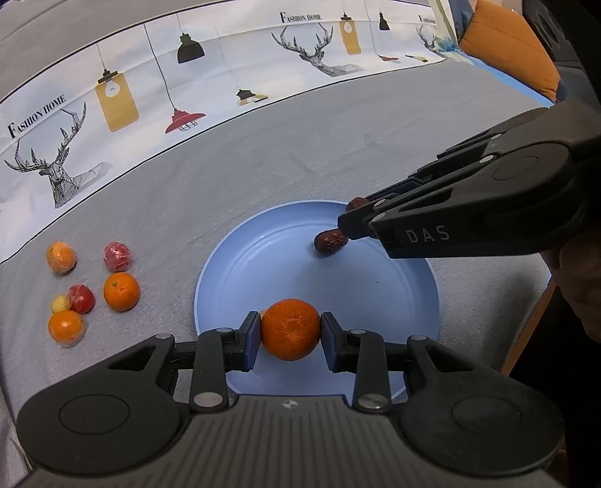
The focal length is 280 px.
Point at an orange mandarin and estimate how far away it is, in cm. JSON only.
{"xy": [290, 340], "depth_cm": 13.4}
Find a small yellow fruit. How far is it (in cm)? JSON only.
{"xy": [60, 304], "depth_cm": 21.3}
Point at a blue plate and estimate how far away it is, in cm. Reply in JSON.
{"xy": [338, 293], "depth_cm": 23.7}
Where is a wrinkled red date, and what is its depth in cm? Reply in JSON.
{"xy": [331, 242], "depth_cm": 25.1}
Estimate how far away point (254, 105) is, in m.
0.461
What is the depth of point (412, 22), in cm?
67.8
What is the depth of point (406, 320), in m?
0.216
